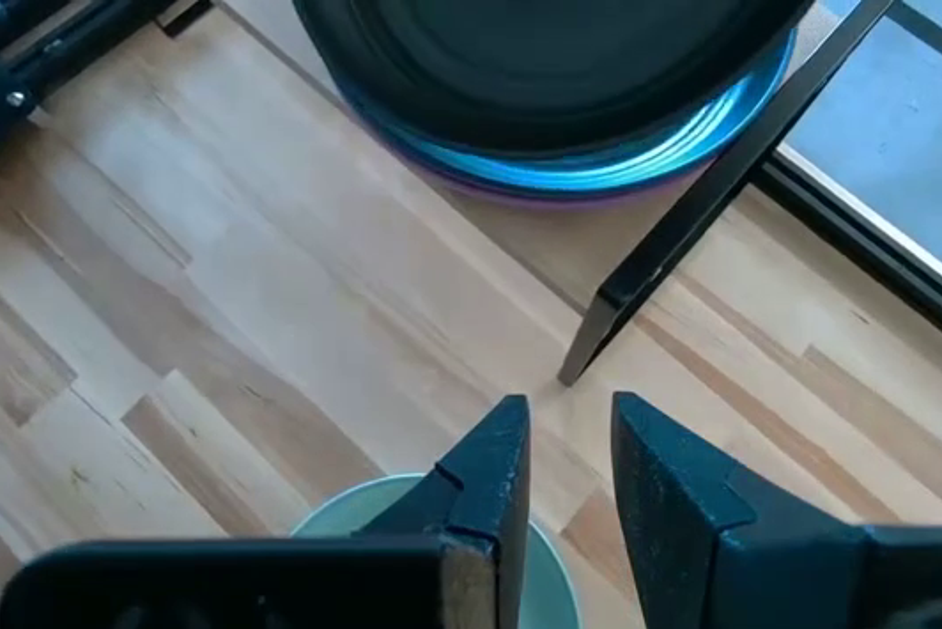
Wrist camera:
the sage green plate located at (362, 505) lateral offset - Left 102mm.
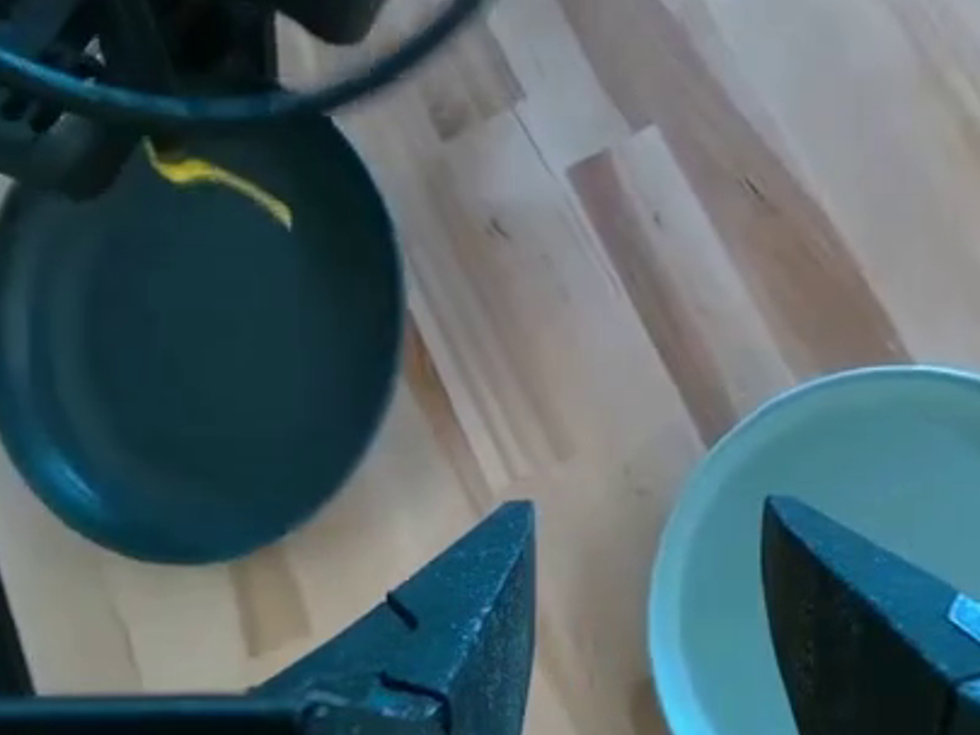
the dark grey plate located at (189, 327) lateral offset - Left 185mm.
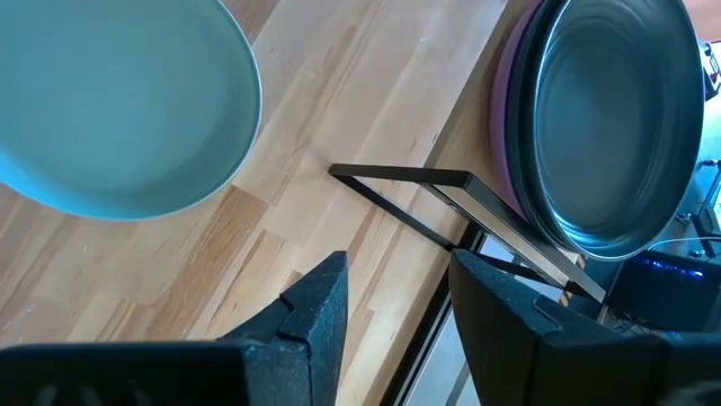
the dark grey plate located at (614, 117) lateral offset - Right 178mm.
